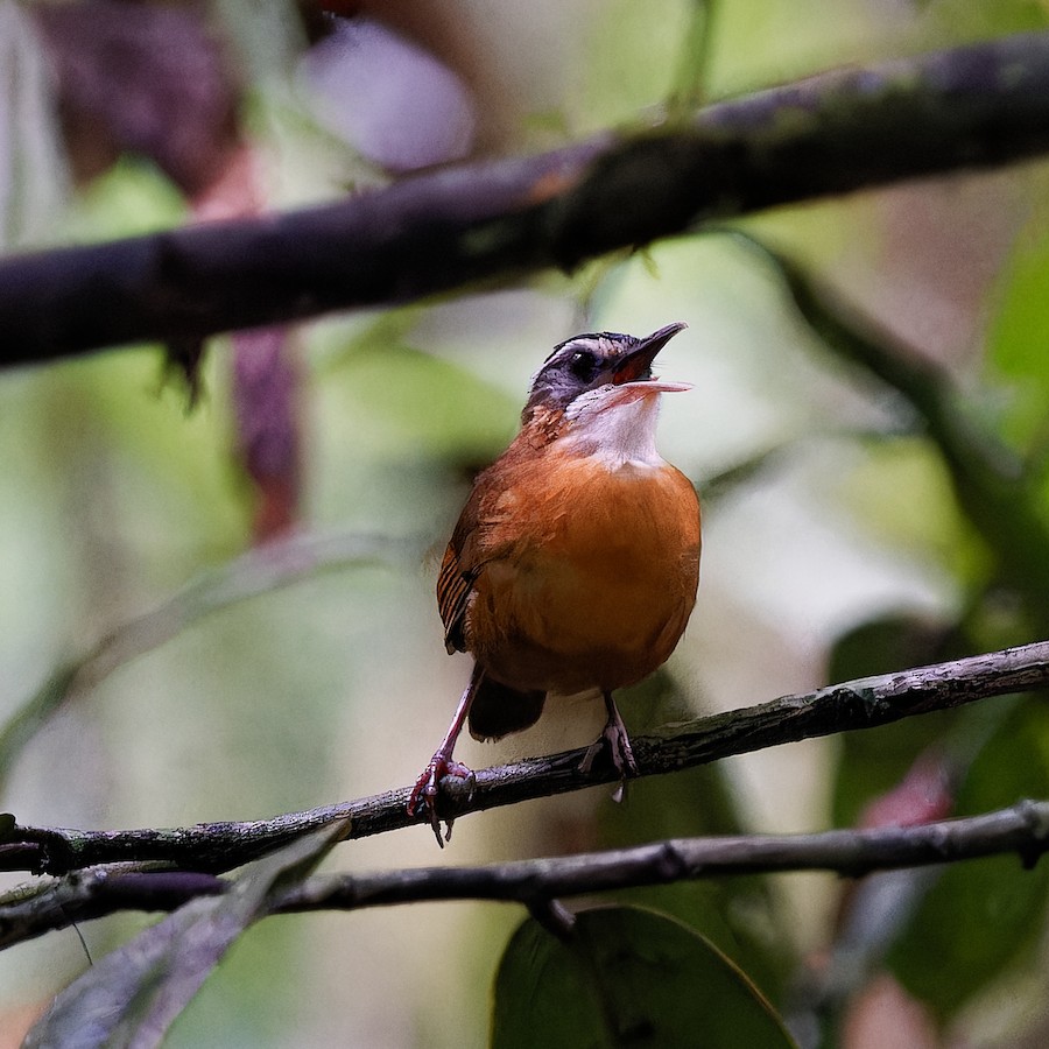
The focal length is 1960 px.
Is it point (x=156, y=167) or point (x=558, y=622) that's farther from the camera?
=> point (x=156, y=167)
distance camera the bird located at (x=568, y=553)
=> ~16.8 inches
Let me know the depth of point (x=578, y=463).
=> ~17.6 inches
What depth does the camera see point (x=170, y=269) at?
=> ~17.6 inches
